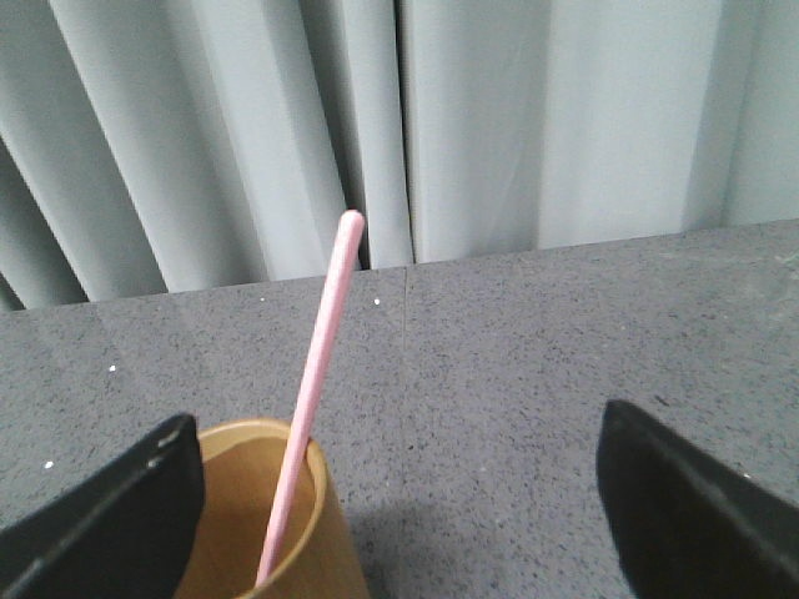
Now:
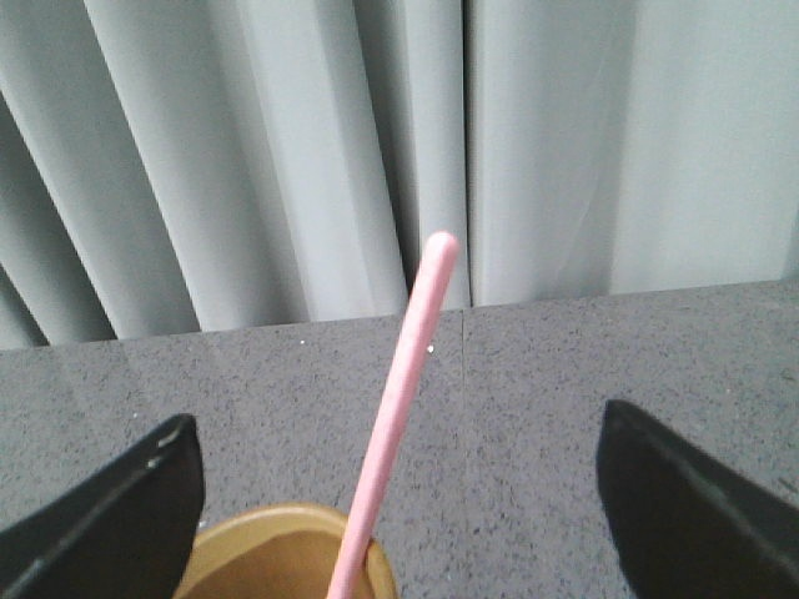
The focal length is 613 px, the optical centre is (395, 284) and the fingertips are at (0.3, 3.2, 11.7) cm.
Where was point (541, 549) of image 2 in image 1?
[462, 459]
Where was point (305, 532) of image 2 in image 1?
[261, 439]
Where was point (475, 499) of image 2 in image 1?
[410, 423]
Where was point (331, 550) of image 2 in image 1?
[282, 451]
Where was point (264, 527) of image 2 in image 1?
[227, 437]
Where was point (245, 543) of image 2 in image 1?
[213, 450]
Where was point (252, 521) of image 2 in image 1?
[218, 433]
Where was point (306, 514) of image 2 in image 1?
[262, 426]
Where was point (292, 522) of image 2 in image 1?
[251, 432]
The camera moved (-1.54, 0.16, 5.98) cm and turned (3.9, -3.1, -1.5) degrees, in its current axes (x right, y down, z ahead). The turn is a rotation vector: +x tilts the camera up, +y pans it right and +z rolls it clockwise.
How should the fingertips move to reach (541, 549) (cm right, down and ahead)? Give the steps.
Match in image 1: (462, 459)
Lens distortion: small
Without the rotation = (462, 459) rotated by (-3.9, 3.1, 1.5) degrees = (492, 509)
Parallax in x = 492 - 541 = -49 px
Pixels from centre = 492 - 395 = 97 px
Depth = (focal length * move right - pixels from centre * move ahead) / parallax = (613 * (-1.54) - 97 * 5.98) / (-49) = (-944.02 - 580.06) / (-49) = -1524.08 / (-49) = 31.1 cm
Right of the camera = (x - centre x) * depth / focal length = (541 - 395) * 31.1 / 613 = 7.4 cm
Down from the camera = (y - centre y) * depth / focal length = (549 - 284) * 31.1 / 613 = 13.4 cm
From the fingertips = (right, down, depth) - fingertips = (7.4, 13.4, 31.1) - (0.3, 3.2, 11.7) = (7.1, 10.2, 19.4) cm
Between the fingers? no
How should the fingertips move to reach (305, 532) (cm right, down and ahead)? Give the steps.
Match in image 1: (261, 439)
Lens distortion: small
Without the rotation = (261, 439) rotated by (-3.9, 3.1, 1.5) degrees = (289, 479)
Parallax in y = 479 - 532 = -53 px
Pixels from centre = 479 - 284 = 195 px
Depth = (focal length * move down - pixels from centre * move ahead) / parallax = (613 * 0.16 - 195 * 5.98) / (-53) = (98.08 - 1166.1) / (-53) = -1068.02 / (-53) = 20.2 cm
Right of the camera = (x - centre x) * depth / focal length = (305 - 395) * 20.2 / 613 = -3.0 cm
Down from the camera = (y - centre y) * depth / focal length = (532 - 284) * 20.2 / 613 = 8.2 cm
From the fingertips = (right, down, depth) - fingertips = (-3.0, 8.2, 20.2) - (0.3, 3.2, 11.7) = (-3.3, 5.0, 8.5) cm
Between the fingers? no
